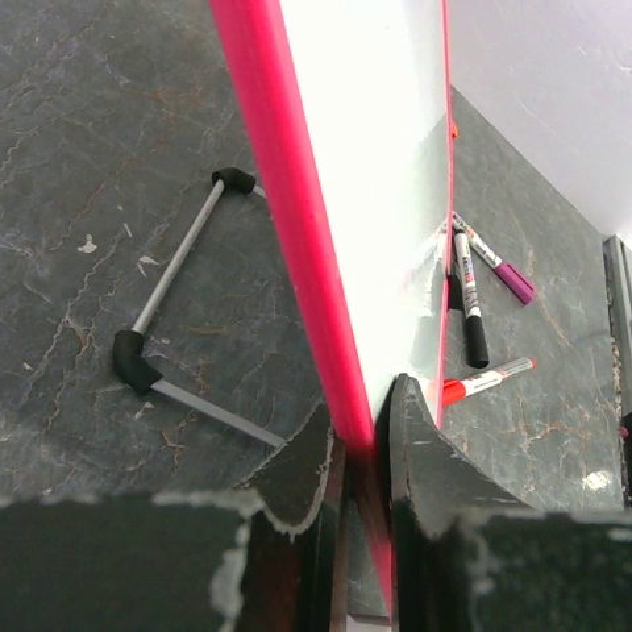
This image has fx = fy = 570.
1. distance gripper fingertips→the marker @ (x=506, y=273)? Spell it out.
Three hundred fifty-four millimetres
